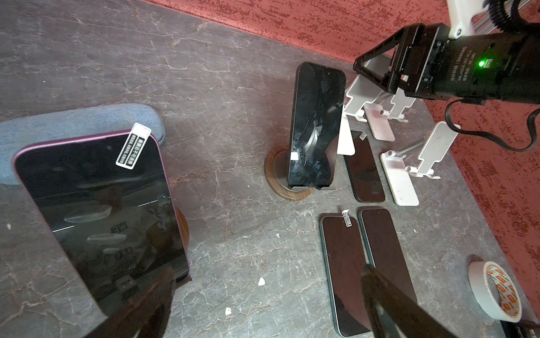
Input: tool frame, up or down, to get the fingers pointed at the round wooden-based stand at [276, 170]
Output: Down.
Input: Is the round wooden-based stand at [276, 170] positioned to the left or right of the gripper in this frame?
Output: Right.
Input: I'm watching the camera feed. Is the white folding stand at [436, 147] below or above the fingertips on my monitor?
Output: Above.
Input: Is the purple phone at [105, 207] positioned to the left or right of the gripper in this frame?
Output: Left.
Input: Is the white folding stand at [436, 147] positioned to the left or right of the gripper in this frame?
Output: Right.
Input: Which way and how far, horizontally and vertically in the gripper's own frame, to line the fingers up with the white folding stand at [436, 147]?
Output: Right: 31.1cm and down: 3.6cm.
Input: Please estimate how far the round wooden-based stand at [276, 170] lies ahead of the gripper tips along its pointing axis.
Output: 21.1cm.
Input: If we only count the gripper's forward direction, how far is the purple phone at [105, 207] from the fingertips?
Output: 4.7cm.
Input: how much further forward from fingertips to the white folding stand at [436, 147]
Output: 26.0cm.
